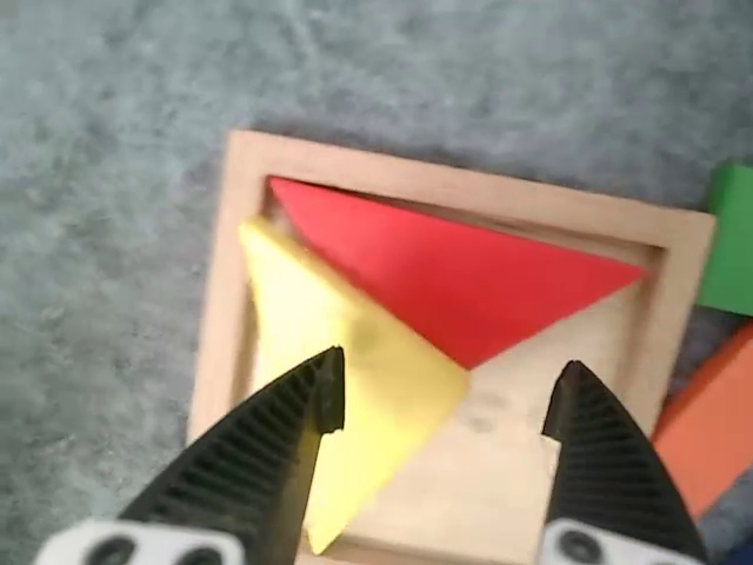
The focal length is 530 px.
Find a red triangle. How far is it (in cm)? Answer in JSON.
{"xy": [477, 288], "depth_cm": 13.7}
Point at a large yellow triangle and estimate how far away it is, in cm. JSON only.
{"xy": [404, 387], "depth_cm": 13.8}
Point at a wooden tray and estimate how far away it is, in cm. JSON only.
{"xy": [466, 503], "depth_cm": 15.6}
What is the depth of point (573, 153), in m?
0.14
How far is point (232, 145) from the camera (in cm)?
13.6
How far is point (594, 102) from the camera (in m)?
0.14
